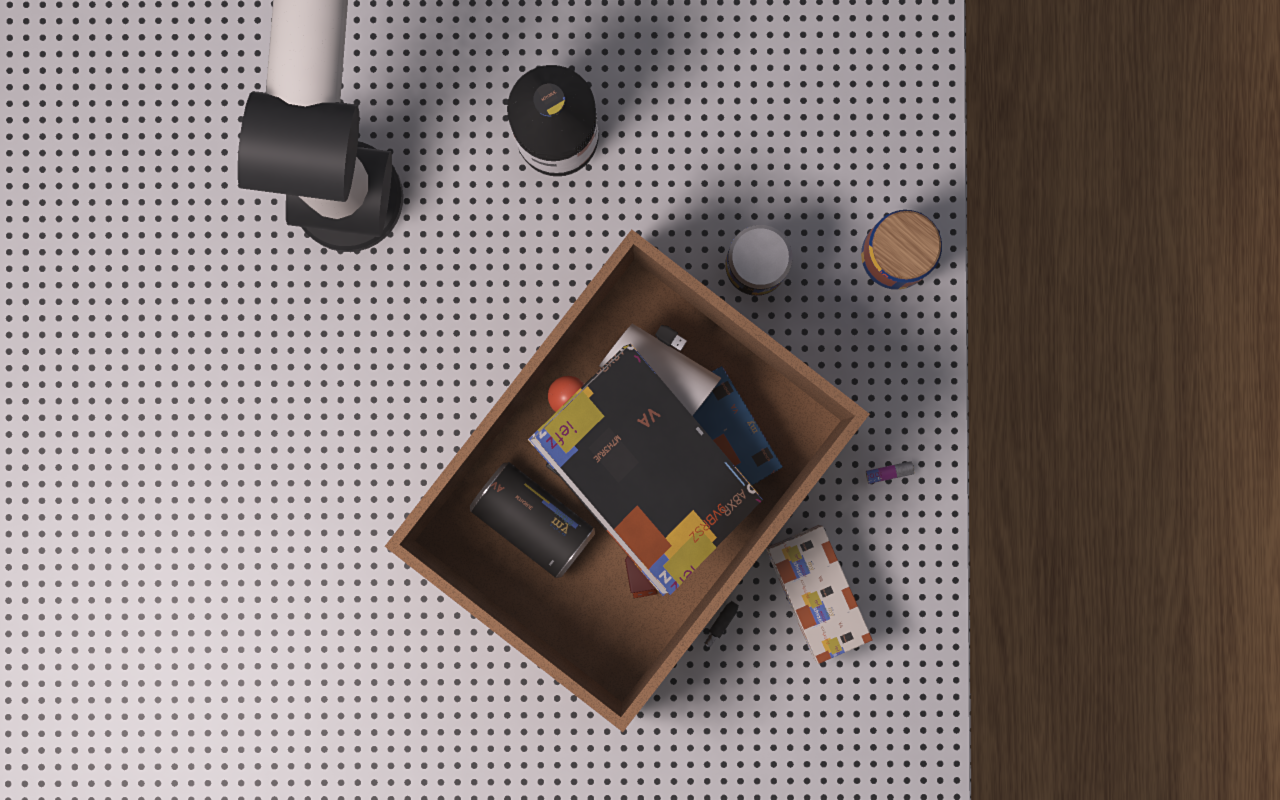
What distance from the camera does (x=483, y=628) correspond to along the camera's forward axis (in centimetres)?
328.4

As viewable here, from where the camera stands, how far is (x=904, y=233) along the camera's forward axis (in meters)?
3.16

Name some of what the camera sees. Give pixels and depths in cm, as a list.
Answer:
- bottle [553,120]: 301.7 cm
- battery [890,472]: 327.4 cm

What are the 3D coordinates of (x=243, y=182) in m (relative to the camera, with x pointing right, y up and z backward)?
(-0.359, 0.197, -2.795)

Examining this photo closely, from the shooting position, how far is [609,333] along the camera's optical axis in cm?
329.0

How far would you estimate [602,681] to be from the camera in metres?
3.28

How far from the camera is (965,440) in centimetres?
329.0

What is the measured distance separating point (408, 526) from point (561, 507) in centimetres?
22.5

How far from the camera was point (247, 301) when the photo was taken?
3294mm

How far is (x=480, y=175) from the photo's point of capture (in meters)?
3.30

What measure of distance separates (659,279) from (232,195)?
0.47 m

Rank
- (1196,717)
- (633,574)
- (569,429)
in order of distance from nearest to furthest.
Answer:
1. (569,429)
2. (633,574)
3. (1196,717)

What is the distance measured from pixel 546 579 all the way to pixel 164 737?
17.28 inches

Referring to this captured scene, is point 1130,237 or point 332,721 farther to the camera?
point 1130,237

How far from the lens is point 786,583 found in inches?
126.32

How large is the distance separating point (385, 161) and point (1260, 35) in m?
1.32

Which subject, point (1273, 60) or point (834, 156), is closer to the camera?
point (834, 156)

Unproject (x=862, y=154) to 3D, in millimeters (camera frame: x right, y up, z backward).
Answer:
(238, 262, -3298)
